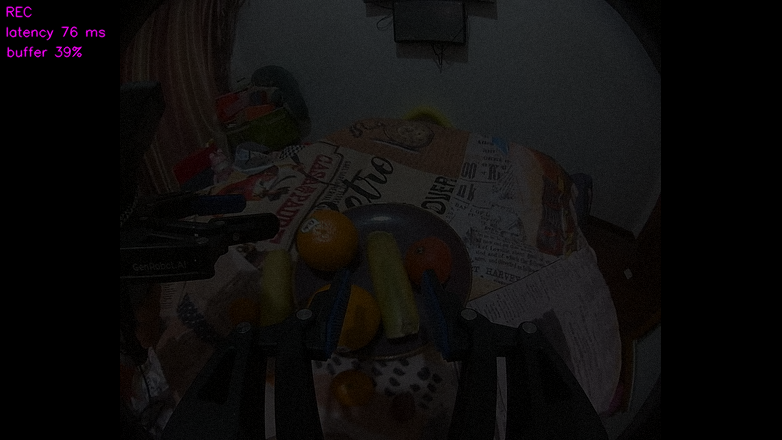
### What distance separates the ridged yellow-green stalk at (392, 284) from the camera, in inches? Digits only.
7.0

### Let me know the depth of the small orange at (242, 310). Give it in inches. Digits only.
6.5

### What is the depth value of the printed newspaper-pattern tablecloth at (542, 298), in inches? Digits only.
7.2

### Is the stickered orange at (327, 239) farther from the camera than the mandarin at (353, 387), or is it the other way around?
stickered orange

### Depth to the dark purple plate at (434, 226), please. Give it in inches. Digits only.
9.8

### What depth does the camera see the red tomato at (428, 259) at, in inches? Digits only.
7.3

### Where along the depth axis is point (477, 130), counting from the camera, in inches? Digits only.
42.1

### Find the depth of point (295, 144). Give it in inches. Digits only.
59.4

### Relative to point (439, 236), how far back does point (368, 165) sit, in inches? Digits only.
7.0

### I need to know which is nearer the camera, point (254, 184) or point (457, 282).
point (457, 282)

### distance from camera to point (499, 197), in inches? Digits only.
12.9

